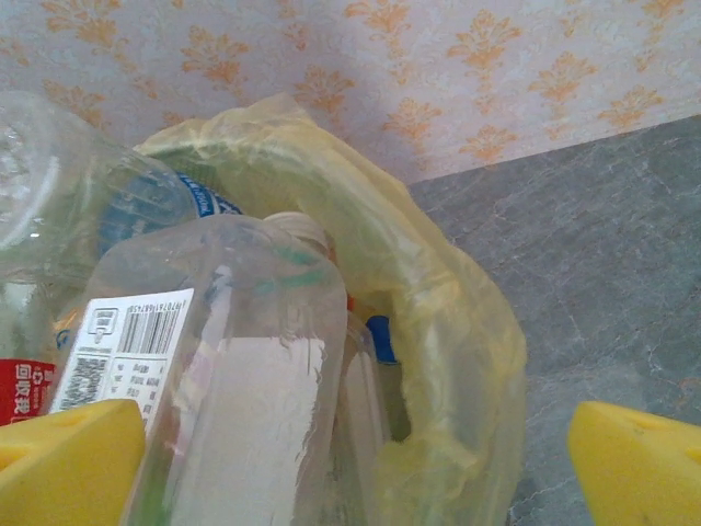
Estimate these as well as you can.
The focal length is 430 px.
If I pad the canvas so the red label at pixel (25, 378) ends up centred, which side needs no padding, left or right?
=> right
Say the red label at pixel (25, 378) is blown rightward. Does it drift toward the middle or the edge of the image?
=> the middle
